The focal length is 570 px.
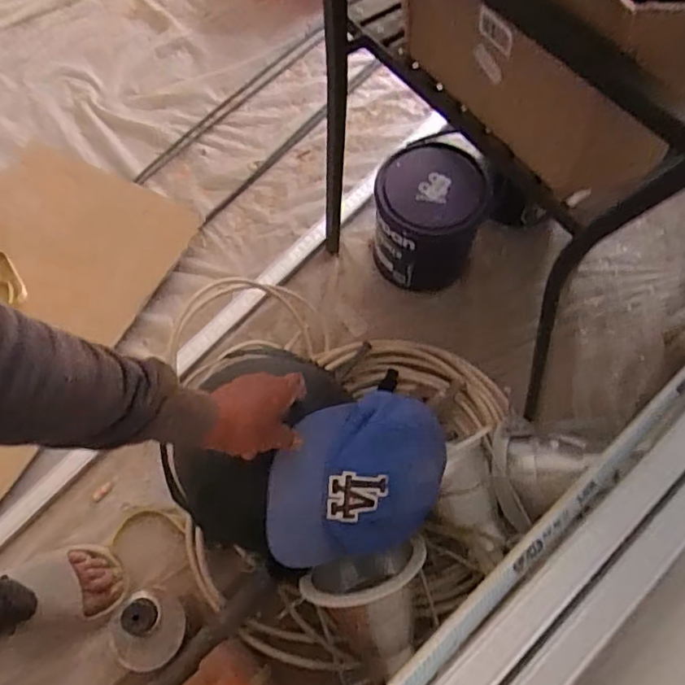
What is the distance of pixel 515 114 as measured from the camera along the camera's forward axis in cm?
69.9

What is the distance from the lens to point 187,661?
749 millimetres

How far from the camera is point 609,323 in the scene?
0.951m

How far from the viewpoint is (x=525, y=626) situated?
502 mm

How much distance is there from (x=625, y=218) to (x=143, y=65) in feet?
3.514

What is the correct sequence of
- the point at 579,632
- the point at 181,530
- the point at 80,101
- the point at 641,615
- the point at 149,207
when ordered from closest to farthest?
the point at 579,632, the point at 641,615, the point at 181,530, the point at 149,207, the point at 80,101

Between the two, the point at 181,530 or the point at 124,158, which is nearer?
the point at 181,530

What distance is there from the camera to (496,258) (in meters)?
1.037

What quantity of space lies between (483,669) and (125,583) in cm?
56.1

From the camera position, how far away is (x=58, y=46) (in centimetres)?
122.5

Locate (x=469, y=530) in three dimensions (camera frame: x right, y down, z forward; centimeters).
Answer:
(16.6, 24.5, 74.6)

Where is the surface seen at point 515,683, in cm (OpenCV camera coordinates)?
(14.5, 28.6, 47.8)

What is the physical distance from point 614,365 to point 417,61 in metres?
0.576

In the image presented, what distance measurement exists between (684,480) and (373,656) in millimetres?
455

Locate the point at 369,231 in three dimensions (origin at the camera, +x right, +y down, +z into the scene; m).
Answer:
(0.051, -0.207, 1.063)

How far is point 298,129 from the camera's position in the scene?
1166 mm

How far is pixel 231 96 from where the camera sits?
1.187 meters

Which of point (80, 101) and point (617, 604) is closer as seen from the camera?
point (617, 604)

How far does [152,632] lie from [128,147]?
91.2cm

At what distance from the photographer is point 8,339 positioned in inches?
12.35

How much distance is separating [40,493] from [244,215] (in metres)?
0.591

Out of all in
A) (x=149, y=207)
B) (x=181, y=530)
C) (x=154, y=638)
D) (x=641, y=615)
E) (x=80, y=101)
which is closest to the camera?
(x=641, y=615)

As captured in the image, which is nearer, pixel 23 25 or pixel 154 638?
pixel 154 638
